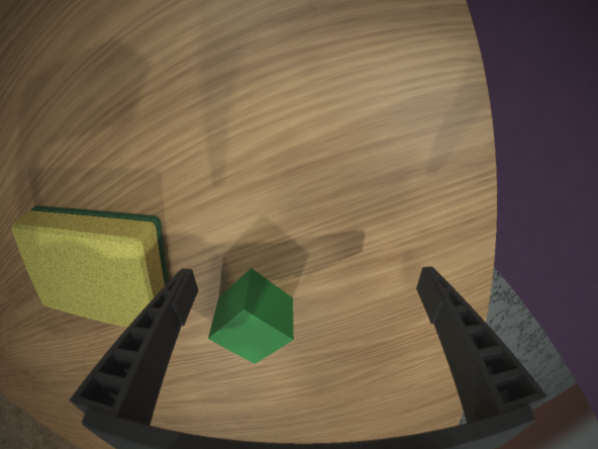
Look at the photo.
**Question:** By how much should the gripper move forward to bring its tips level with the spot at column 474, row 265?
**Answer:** 0.042 m

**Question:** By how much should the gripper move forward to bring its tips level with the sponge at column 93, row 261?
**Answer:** 0.006 m

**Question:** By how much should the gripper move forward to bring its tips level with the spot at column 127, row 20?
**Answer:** 0.035 m

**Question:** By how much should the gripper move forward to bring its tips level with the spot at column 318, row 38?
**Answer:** 0.038 m

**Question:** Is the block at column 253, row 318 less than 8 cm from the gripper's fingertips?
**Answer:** yes

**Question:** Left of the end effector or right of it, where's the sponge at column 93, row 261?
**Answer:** left

